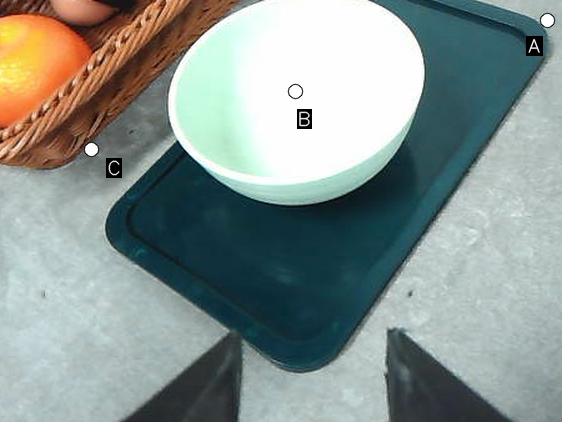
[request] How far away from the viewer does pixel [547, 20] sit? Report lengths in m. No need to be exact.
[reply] 0.37 meters
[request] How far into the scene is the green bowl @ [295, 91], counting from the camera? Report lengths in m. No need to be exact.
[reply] 0.35 meters
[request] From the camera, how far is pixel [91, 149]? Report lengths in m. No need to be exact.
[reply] 0.38 meters
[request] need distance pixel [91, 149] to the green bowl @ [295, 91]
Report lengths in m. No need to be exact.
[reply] 0.14 meters
